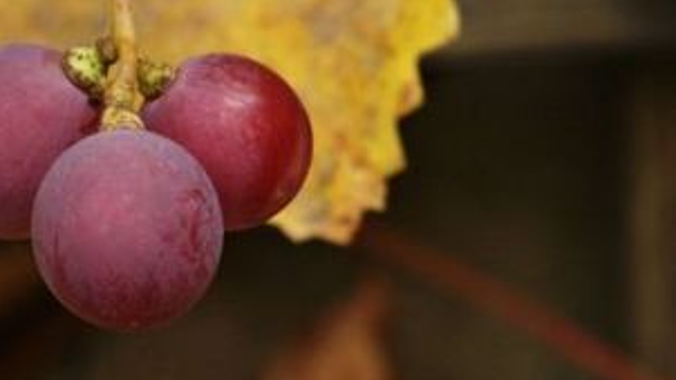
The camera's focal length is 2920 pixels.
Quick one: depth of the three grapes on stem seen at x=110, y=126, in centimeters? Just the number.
26.1
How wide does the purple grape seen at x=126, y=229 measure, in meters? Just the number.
0.017
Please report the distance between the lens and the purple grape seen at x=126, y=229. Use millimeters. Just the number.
251
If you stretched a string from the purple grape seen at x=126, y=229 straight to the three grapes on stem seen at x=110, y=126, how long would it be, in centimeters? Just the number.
1.3
